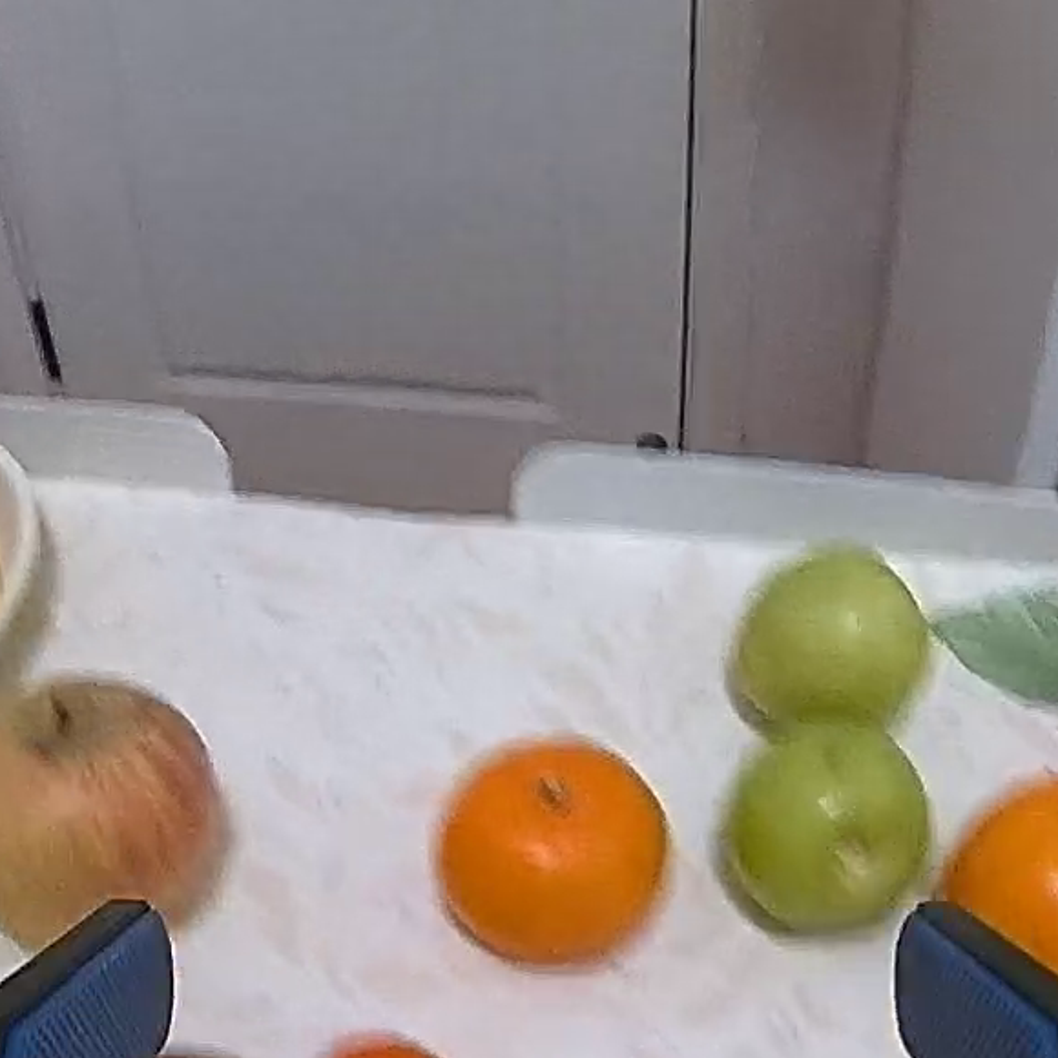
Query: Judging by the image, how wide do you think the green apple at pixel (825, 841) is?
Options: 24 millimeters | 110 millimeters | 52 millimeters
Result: 52 millimeters
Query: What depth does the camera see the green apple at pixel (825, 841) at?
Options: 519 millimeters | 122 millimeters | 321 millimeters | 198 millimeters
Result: 321 millimeters
